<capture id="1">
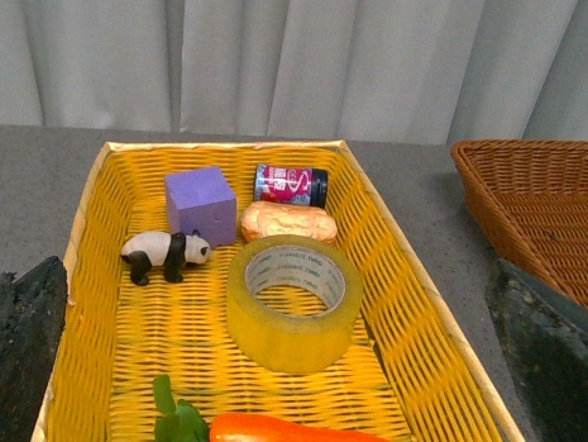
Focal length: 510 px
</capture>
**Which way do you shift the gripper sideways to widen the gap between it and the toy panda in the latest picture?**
Right

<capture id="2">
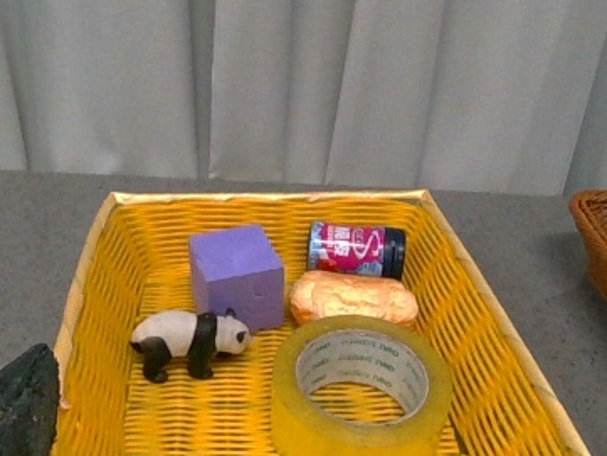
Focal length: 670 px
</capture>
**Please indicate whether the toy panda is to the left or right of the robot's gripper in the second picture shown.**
Left

